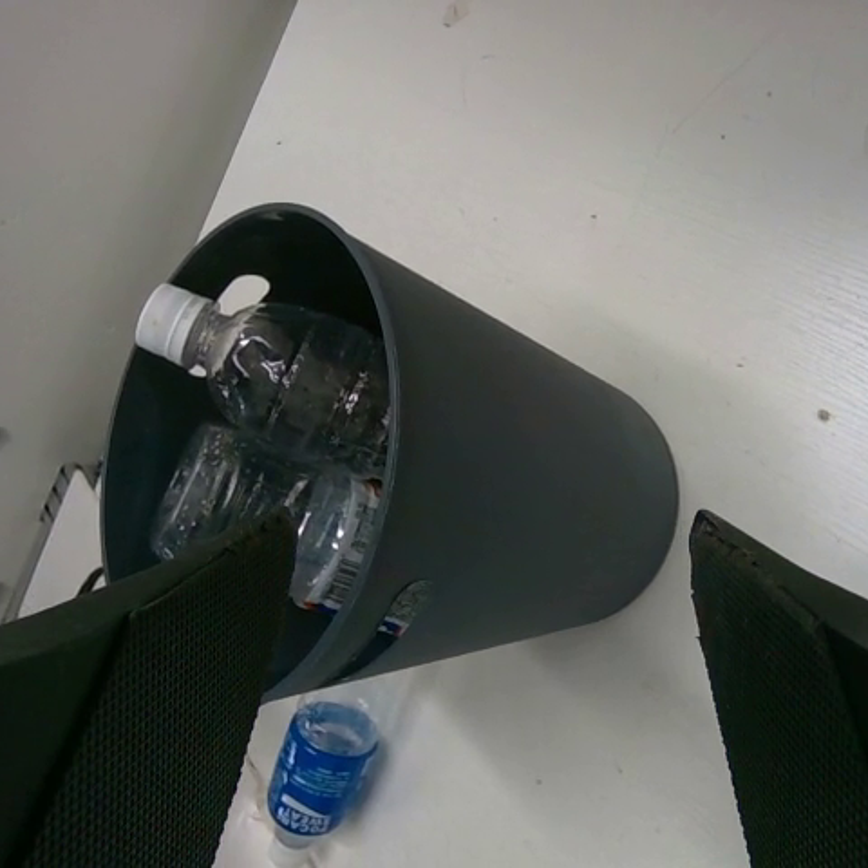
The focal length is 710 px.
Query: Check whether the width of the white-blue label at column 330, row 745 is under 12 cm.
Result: yep
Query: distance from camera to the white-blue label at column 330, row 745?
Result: 49.1 cm
